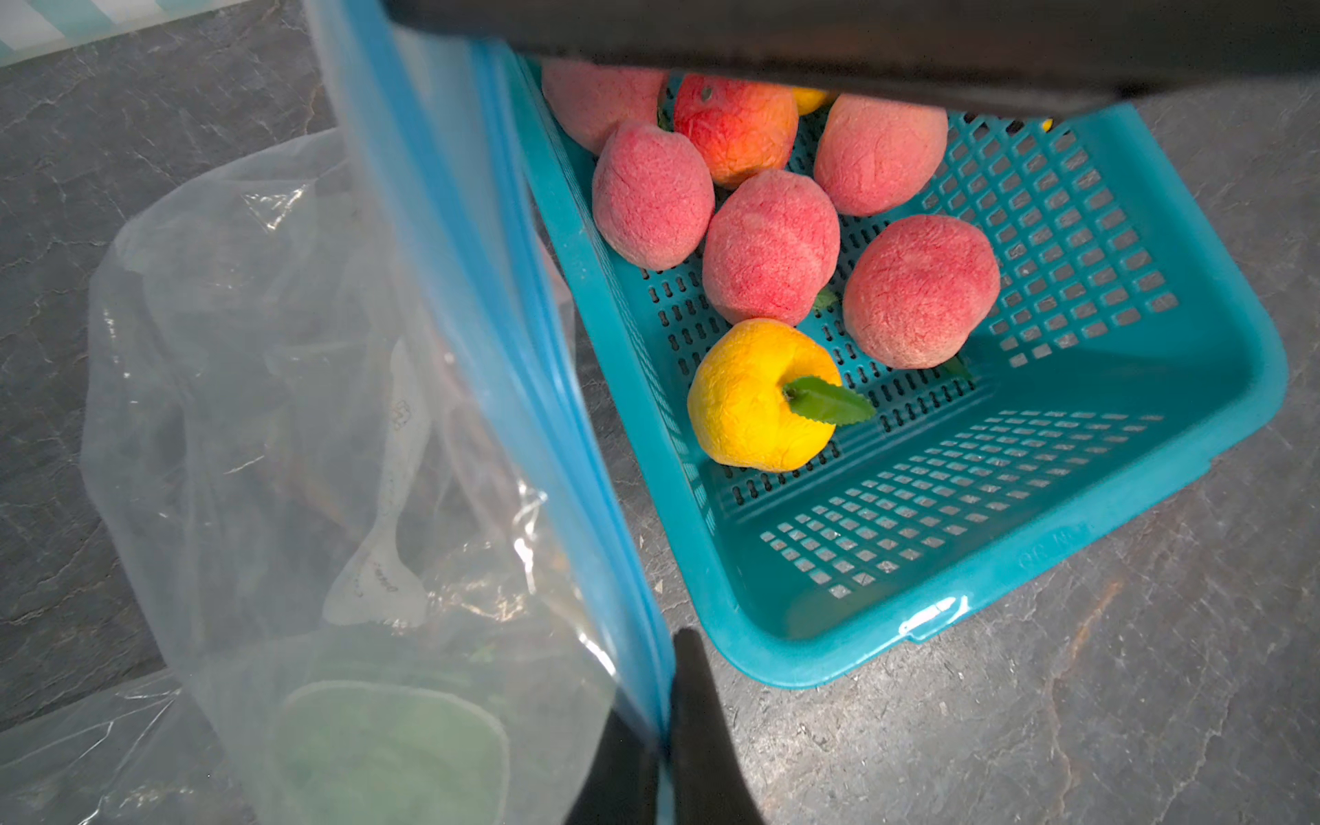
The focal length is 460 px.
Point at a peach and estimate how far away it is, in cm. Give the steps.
Location: (772, 242)
Opposite edges: (706, 244), (838, 250)
Apparent span = sqrt((838 - 706)**2 + (250 - 244)**2) = 132 px
Actual span ~ 6.6 cm
Depth = focal length * actual span / apparent span = 460 * 6.6 / 132 = 23.0 cm
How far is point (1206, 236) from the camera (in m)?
0.20
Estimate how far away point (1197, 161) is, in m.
0.35
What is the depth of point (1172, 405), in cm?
19.8
